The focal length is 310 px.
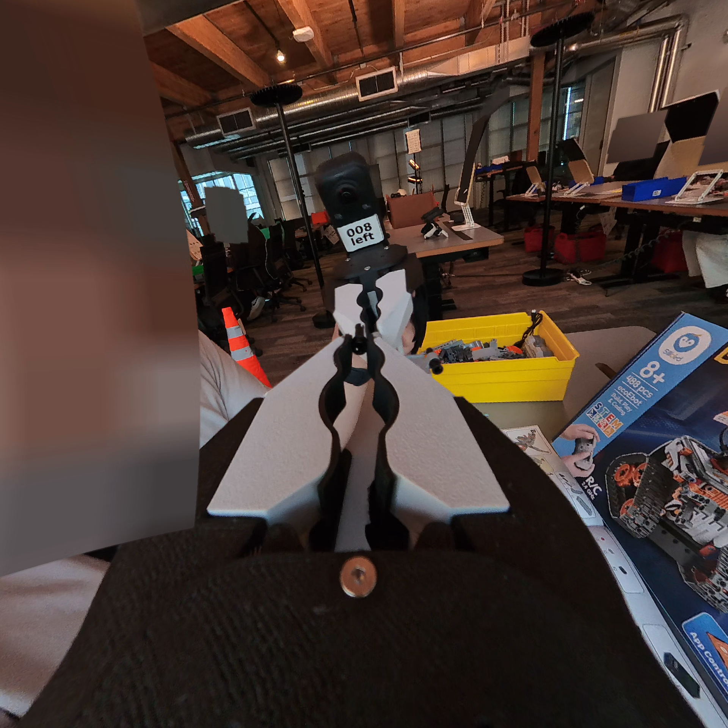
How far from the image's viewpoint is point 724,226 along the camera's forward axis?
1.611m

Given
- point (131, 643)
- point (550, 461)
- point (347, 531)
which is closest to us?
point (131, 643)

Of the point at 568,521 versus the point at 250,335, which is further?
the point at 250,335

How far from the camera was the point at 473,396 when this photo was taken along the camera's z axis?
0.600m

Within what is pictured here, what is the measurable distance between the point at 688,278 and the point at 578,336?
289.4cm

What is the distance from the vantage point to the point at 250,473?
7.2 centimetres

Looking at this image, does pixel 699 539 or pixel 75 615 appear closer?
pixel 75 615

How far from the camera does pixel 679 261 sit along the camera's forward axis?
8.694ft

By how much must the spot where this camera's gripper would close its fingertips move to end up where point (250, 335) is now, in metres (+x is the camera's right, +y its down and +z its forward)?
(-1.250, -0.299, 3.223)

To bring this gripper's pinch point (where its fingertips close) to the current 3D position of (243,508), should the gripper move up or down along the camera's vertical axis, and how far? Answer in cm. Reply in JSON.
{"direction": "down", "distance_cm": 4.4}

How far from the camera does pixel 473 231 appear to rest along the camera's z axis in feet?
6.227

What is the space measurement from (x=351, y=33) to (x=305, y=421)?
720.7cm

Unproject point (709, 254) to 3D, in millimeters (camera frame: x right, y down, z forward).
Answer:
(2154, -685, 1905)

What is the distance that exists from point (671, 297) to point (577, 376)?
2.596 metres

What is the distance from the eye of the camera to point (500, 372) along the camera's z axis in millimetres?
554

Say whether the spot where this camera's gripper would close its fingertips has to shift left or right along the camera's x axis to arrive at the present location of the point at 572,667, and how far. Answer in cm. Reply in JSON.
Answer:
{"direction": "right", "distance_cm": 3.0}

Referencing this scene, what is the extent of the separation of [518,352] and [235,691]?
746 mm

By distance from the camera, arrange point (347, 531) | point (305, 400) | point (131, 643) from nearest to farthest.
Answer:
point (131, 643), point (305, 400), point (347, 531)

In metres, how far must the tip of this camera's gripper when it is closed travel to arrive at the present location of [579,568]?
0.117

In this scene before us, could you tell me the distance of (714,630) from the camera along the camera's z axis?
0.779 ft

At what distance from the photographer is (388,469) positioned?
0.240ft

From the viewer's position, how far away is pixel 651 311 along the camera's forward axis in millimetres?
2200

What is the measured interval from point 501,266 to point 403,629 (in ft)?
14.358

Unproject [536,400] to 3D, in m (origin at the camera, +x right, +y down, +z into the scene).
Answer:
(0.327, 0.069, 0.578)

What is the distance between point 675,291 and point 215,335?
12.657 feet

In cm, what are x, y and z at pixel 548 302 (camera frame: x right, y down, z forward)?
(161.6, -54.2, 267.0)

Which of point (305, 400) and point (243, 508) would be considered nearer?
point (243, 508)
